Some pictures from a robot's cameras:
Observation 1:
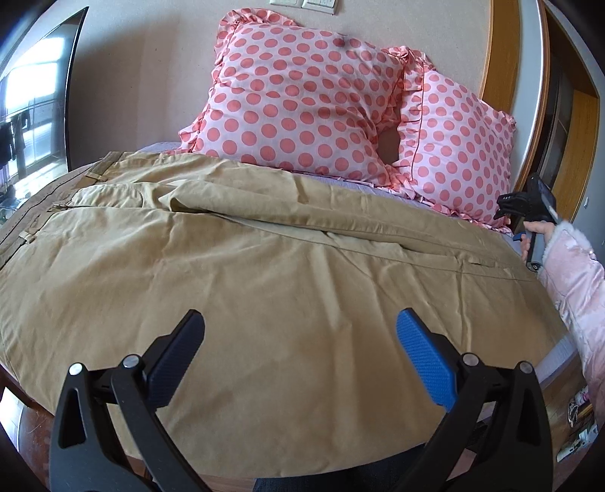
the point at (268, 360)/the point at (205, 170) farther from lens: point at (205, 170)
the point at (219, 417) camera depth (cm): 9.1
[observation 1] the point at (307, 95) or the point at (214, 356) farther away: point at (307, 95)
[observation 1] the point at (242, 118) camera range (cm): 37.3
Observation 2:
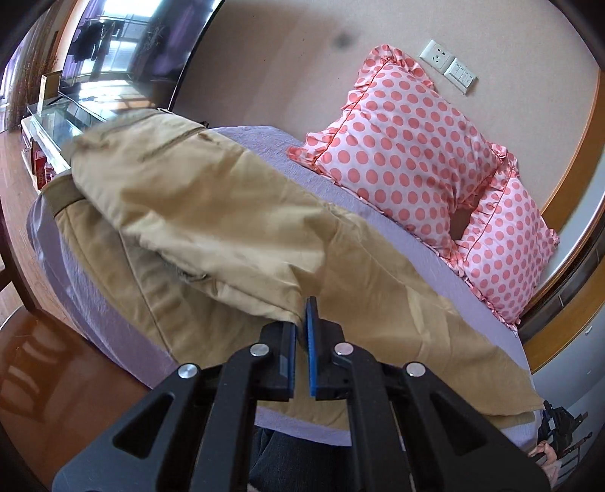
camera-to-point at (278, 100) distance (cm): 60.2
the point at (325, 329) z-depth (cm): 9.1
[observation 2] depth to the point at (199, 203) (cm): 12.9
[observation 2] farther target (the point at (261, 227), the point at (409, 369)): point at (261, 227)
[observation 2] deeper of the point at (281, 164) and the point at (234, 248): point at (281, 164)
